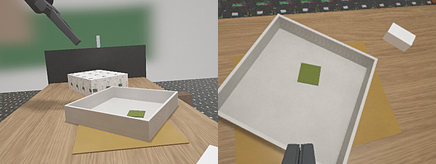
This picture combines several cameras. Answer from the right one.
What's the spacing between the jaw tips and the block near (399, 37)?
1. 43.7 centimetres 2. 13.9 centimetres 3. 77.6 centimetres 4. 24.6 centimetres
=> 1. 43.7 centimetres
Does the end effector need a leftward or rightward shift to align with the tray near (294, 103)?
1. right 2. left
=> 2. left
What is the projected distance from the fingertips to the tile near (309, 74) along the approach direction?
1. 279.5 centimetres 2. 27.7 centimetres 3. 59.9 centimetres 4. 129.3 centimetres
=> 2. 27.7 centimetres
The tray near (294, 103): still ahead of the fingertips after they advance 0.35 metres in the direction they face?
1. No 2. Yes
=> 1. No
